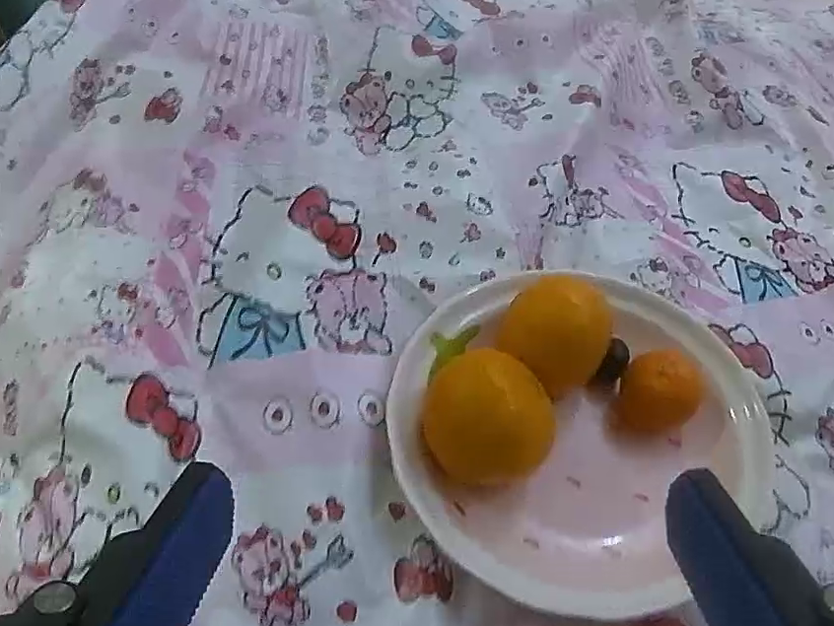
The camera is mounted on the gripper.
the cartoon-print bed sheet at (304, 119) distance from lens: 430 mm
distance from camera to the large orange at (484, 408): 253 mm
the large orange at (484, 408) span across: 57 mm
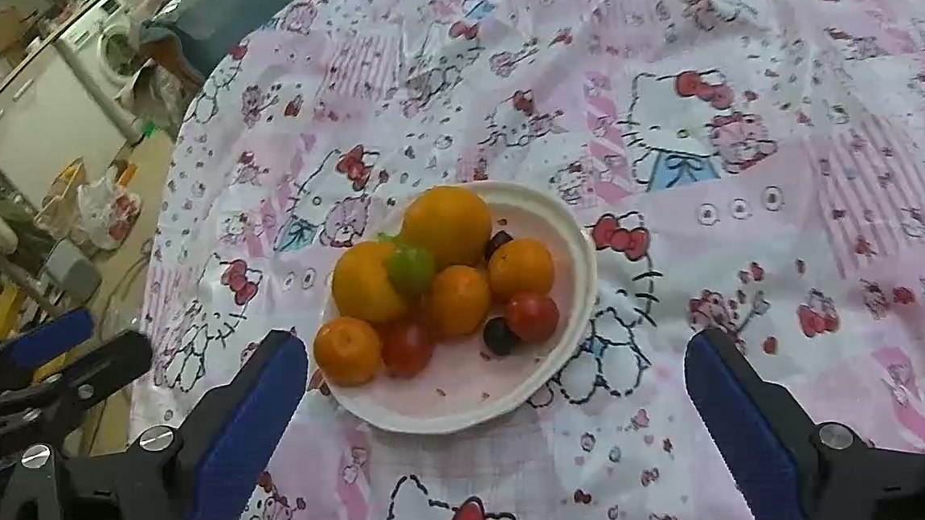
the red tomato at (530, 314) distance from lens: 282 mm
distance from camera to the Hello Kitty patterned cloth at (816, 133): 289 mm
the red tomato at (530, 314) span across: 33 mm
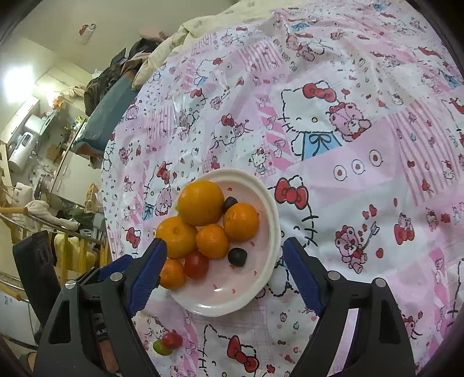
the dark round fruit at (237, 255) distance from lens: 199 mm
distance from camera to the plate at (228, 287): 201 mm
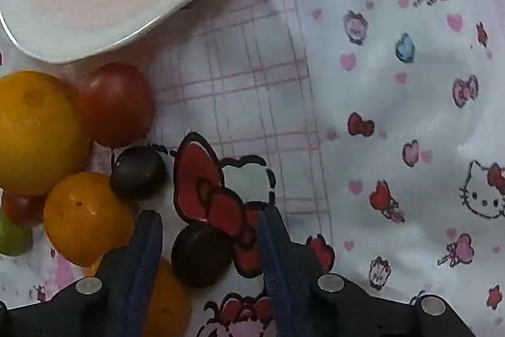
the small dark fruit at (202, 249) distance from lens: 119 mm
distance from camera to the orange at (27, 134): 136 mm
